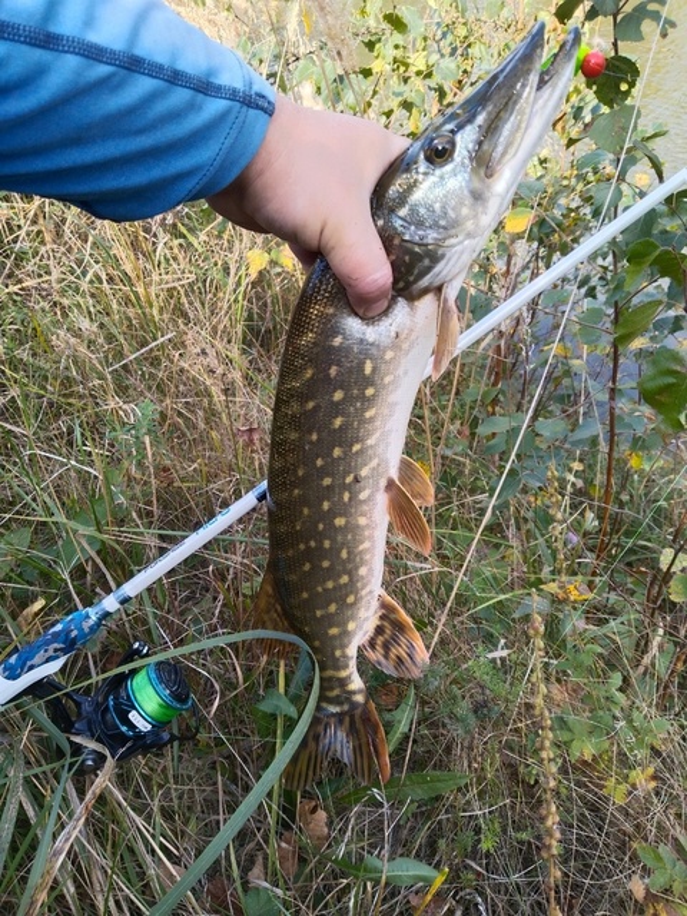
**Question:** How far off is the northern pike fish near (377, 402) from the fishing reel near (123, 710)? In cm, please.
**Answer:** 27.5 cm

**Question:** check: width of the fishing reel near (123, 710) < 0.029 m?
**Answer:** no

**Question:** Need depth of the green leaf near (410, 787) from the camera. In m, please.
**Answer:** 0.829 m

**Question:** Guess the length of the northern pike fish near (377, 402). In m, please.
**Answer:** 0.545 m

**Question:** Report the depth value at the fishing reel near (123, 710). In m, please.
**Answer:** 0.753 m

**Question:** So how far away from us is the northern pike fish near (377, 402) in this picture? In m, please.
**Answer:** 0.751 m

